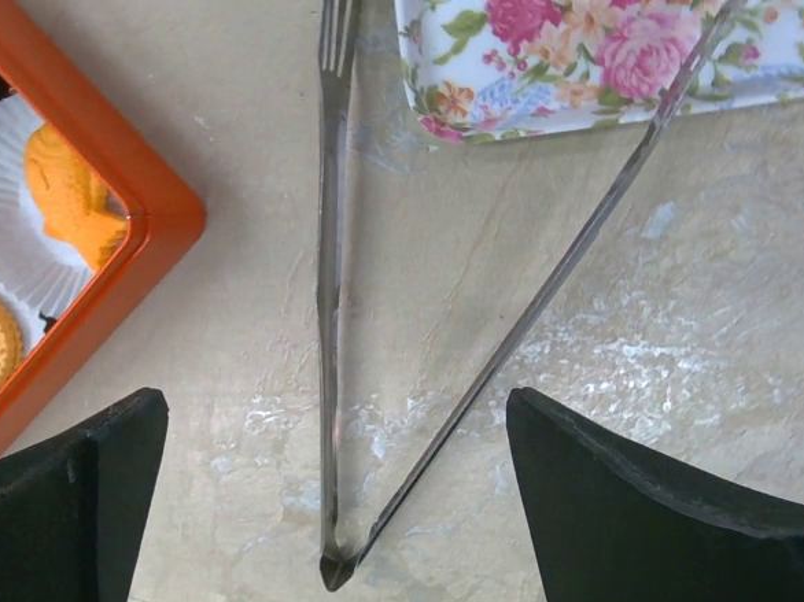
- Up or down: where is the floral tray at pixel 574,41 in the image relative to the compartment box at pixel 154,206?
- Up.
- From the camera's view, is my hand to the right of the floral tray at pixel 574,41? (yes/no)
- No.
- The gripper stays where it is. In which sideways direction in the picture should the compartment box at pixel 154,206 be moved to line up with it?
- Right.
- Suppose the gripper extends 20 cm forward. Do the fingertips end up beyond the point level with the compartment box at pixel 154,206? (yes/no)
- Yes.
